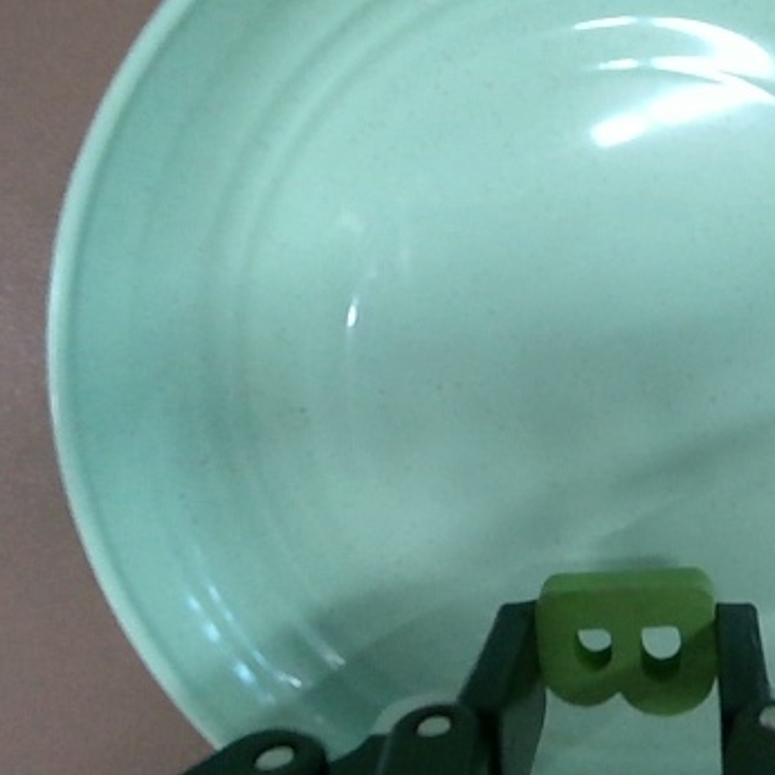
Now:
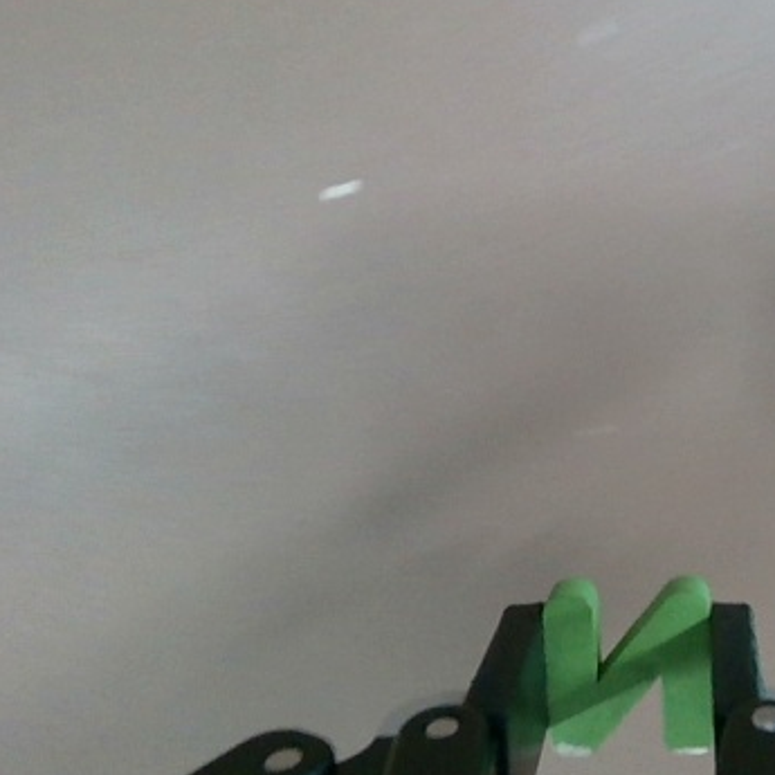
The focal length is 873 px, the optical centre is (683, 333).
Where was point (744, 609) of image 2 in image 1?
on the gripper
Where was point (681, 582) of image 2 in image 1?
moved
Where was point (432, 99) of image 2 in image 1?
out of view
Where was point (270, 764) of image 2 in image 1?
on the gripper
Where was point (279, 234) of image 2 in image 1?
out of view
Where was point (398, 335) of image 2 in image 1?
out of view
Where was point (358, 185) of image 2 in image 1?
out of view
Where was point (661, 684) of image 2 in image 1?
moved
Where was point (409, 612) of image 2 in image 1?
out of view
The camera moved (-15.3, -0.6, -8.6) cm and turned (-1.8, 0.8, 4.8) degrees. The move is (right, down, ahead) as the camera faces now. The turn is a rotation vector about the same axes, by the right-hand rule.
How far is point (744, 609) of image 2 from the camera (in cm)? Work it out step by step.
In image 1: it moves with the camera, so can't triangulate
Depth ≈ 15.3 cm
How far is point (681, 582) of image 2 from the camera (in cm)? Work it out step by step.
In image 1: it moved, so can't triangulate
Depth ≈ 15.2 cm
